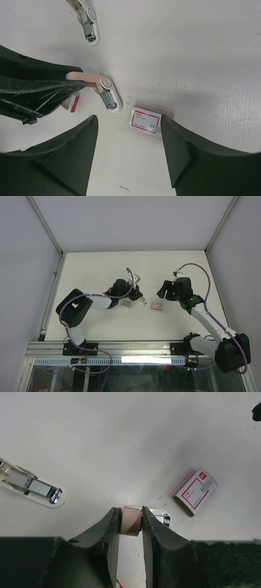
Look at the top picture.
Based on this photo, what's the distance between the box at x=148, y=120 and the red-and-white scrap at x=73, y=102? About 16.4 cm apart.
Between the point at x=32, y=104 and the stapler at x=107, y=94, which is nearer the lens? The point at x=32, y=104.
Which is farther out, the box at x=148, y=120 or the red-and-white scrap at x=73, y=102? The farther one is the red-and-white scrap.
The point at x=38, y=76 vs the point at x=111, y=45, which is nearer the lens? The point at x=38, y=76, by the look of it.
please estimate depth for the point at x=32, y=109 21.6 cm, roughly.
Would the point at x=23, y=26 be more than 90 cm from the camera in this shot? no
Please report the distance between the lens and the point at x=254, y=88. 20.3 cm from the camera.
